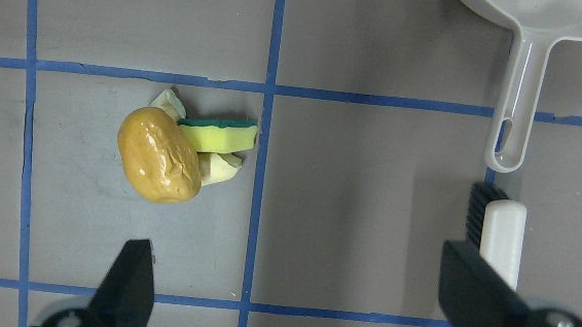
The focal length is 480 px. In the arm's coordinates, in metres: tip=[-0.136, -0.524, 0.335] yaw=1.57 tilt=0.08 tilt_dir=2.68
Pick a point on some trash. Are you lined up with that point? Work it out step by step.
Trash: at (176, 154)
Going straight down, the gripper lands at: (268, 131)
Offset right in the image: about -0.081 m
Offset up in the image: about -0.010 m
Image right, in the arm's axes = (cos(yaw), sin(yaw)) = (cos(1.57), sin(1.57)) = (0.001, 1.000)
Image up, in the arm's axes = (-sin(yaw), cos(yaw)) = (-1.000, 0.001)
Move = offset right * image right + offset up * image up = -0.081 * (0.001, 1.000) + (-0.010) * (-1.000, 0.001) = (0.010, -0.081) m
Goal = tip + move = (-0.136, -0.524) + (0.010, -0.081) = (-0.126, -0.605) m
Distance to move = sqrt(0.010^2 + (-0.081)^2) = 0.082 m
Lined up (within 0.02 m)? 0.082 >= 0.02, so no
